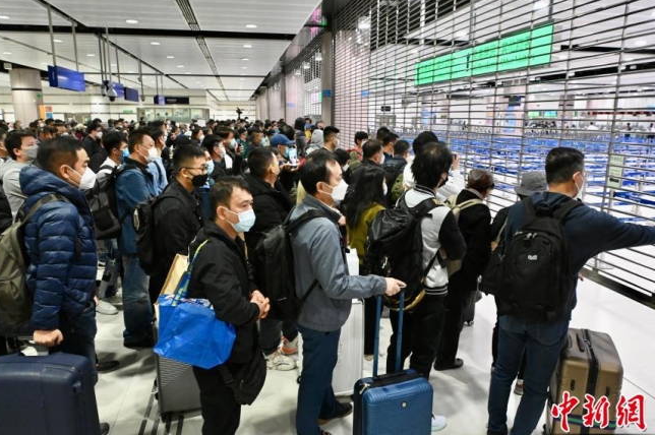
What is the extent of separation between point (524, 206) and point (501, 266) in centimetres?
33

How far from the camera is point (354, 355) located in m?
2.97

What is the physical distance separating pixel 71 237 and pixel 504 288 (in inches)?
84.8

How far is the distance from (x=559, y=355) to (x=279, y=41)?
10499 millimetres

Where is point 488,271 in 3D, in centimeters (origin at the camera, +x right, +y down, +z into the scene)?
(91, 31, 250)

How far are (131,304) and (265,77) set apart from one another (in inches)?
847

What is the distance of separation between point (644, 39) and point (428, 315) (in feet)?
48.7

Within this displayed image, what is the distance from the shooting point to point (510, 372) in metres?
2.41

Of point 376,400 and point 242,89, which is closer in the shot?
point 376,400

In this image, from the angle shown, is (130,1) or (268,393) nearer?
(268,393)

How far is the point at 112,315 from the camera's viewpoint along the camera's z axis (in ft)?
14.4

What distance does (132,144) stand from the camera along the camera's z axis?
3695 millimetres

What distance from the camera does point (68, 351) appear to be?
243cm

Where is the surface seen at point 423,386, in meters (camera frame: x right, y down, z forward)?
(0.48, 0.85, 2.20)

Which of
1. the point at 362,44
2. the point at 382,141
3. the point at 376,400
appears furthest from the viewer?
the point at 362,44

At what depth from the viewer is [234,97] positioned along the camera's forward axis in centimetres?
3791

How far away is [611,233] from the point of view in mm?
2013

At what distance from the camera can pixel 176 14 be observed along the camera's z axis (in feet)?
27.1

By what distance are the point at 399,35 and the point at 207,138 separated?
3.96m

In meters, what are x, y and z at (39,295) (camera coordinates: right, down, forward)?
(-1.36, 0.37, 2.07)

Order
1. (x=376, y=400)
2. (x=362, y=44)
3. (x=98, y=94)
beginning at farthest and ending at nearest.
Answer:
(x=98, y=94)
(x=362, y=44)
(x=376, y=400)

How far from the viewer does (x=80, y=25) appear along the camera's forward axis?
9.90 metres

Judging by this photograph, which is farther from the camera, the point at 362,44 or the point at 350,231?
the point at 362,44
